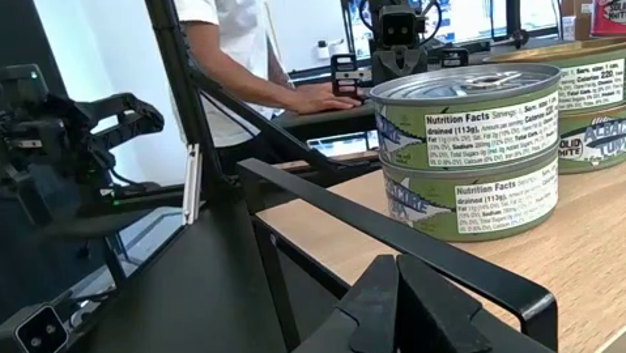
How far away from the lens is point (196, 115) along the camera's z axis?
30.55 inches

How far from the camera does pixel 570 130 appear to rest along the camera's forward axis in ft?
0.682

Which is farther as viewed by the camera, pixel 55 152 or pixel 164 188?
pixel 164 188

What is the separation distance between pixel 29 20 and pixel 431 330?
263.6cm

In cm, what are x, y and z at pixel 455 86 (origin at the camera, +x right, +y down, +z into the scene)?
(6.8, -4.2, 19.8)

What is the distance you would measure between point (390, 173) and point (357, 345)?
13.9 centimetres

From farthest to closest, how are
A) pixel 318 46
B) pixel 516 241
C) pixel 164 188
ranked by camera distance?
pixel 318 46 > pixel 164 188 > pixel 516 241

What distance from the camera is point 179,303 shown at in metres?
0.471

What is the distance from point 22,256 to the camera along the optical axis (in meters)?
2.190

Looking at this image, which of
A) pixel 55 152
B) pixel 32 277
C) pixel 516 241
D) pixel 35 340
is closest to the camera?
pixel 516 241

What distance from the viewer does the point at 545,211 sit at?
18.0cm

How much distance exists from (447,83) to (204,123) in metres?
0.639

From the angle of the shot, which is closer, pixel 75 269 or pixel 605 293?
pixel 605 293

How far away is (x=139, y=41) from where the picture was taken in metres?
3.020

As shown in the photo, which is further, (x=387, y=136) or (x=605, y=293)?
(x=387, y=136)

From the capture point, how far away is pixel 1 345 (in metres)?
0.388

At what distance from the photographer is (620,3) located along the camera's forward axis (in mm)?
231

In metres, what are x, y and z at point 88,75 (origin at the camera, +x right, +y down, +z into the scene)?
(-1.392, -0.627, 2.845)

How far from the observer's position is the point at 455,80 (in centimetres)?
21.0

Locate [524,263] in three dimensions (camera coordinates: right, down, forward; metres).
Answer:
(0.083, 0.034, 0.157)

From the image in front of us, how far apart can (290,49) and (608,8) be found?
121.84 inches

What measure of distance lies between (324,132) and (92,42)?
7.778ft

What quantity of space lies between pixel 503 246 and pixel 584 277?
0.114 ft
